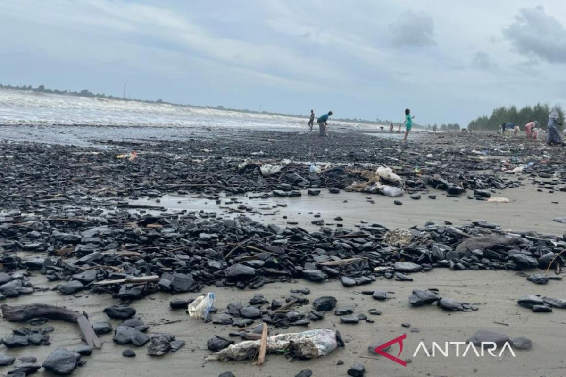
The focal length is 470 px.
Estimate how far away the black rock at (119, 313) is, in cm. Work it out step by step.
Endpoints: (103, 312), (136, 312)
True span ≈ 25.1 cm
Apparent span = 136 − 103 = 33 px
Depth = focal length × true span ÷ apparent span = 470 × 25.1 ÷ 33 = 357.5 cm
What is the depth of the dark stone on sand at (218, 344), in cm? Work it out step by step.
Endpoints: (207, 349), (228, 339)
True span ≈ 15.5 cm
Apparent span = √((228 − 207)² + (349 − 339)²) = 23 px
Depth = focal length × true span ÷ apparent span = 470 × 15.5 ÷ 23 = 316.7 cm
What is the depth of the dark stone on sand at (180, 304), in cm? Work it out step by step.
Endpoints: (169, 304), (188, 303)
True span ≈ 15.5 cm
Apparent span = √((188 − 169)² + (304 − 303)²) = 19 px
Depth = focal length × true span ÷ apparent span = 470 × 15.5 ÷ 19 = 383.4 cm
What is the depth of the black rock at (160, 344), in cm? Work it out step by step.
Endpoints: (147, 348), (170, 348)
True span ≈ 15.6 cm
Apparent span = 170 − 147 = 23 px
Depth = focal length × true span ÷ apparent span = 470 × 15.6 ÷ 23 = 318.8 cm
